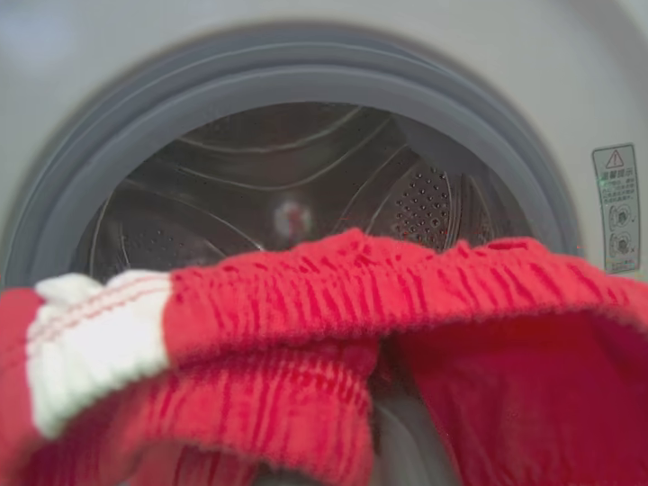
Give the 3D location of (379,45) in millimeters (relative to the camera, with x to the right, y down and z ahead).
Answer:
(25, -90, 200)

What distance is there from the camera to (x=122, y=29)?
0.187 metres

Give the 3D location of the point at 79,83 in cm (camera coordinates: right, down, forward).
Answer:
(-10.4, -6.8, 19.2)

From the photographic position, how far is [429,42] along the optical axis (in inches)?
7.96

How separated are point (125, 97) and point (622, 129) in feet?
0.801

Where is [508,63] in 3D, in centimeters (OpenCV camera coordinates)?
(8.9, -8.6, 20.8)

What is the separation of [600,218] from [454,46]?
12.8 centimetres

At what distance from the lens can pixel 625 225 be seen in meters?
0.243

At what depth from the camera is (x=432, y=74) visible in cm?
20.4

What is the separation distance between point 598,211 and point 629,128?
0.153ft

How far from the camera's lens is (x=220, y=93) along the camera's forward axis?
0.652 feet

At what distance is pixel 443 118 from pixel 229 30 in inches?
4.11

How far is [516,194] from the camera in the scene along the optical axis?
0.224 metres

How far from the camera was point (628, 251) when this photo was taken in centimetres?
24.8

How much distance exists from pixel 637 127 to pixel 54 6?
0.280 metres

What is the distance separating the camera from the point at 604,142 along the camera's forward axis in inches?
8.89

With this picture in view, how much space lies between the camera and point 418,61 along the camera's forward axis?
20.3 cm

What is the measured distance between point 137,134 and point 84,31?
4.5 centimetres
